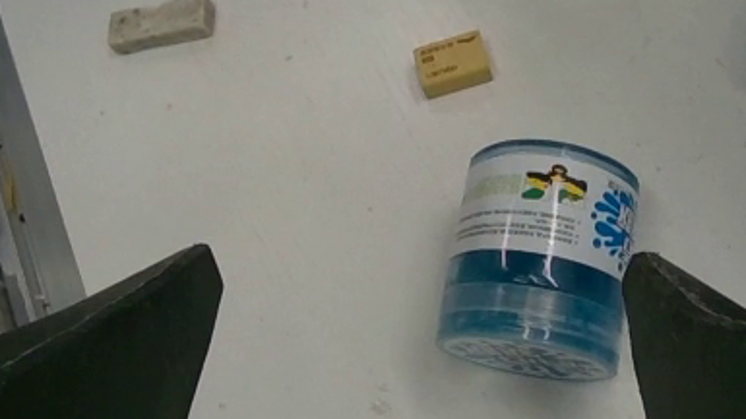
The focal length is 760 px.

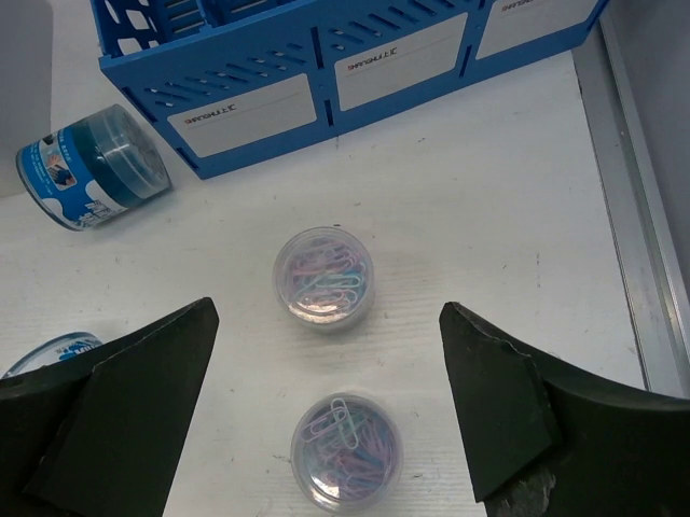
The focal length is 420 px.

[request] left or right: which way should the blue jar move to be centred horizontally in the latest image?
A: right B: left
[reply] A
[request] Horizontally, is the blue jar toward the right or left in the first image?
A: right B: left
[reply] A
